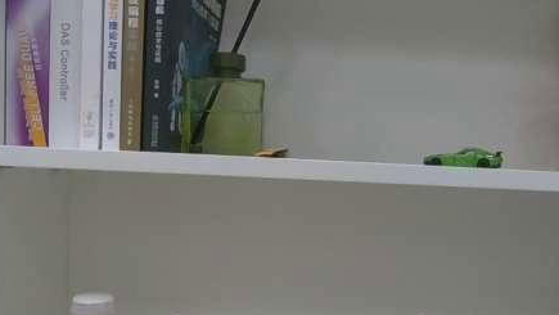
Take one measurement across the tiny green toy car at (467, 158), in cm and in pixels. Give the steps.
Real span: about 8.4 cm
Edges: (424, 158), (501, 158)
Span in the image = 501 - 424 = 77 px
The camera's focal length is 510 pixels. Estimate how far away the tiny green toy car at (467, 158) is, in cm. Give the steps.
Depth = focal length * real span / span in the image = 510 * 8.4 / 77 = 55.6 cm
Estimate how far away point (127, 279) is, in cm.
69.3
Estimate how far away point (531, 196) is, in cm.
69.4
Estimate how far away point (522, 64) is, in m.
0.69
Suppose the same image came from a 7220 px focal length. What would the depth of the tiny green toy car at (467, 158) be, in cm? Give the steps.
Depth = focal length * real span / span in the image = 7220 * 8.4 / 77 = 787.6 cm
